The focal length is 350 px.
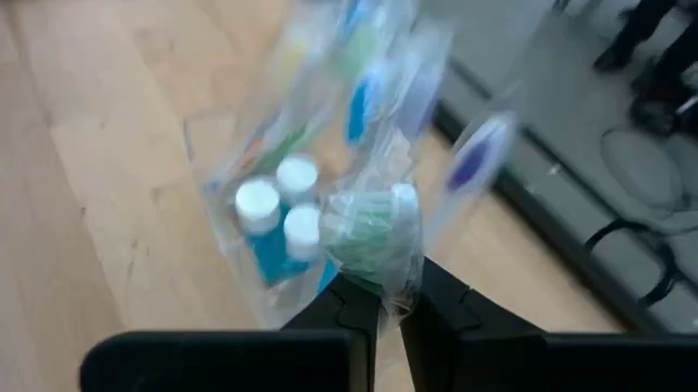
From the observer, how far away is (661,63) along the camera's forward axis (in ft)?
5.850

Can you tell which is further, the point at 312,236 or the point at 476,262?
the point at 476,262

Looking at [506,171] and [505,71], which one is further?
[505,71]

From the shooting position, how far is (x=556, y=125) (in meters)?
1.654

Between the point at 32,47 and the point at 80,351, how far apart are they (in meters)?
0.296

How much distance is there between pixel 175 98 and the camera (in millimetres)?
323

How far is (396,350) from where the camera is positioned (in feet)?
0.794

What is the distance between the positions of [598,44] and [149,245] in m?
2.630

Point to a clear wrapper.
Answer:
(371, 230)

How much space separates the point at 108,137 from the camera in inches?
11.52

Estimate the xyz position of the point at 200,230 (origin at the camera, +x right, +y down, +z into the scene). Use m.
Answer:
(-0.113, 0.024, 0.264)

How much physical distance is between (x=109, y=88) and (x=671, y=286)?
4.751 ft

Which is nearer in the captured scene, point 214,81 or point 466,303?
point 466,303

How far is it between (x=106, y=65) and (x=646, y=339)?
42.0cm

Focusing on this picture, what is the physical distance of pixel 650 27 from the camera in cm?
174.3

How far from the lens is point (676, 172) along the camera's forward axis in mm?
1605

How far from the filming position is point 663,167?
1.610 meters

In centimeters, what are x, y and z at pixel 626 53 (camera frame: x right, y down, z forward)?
(147.8, -77.3, 187.1)
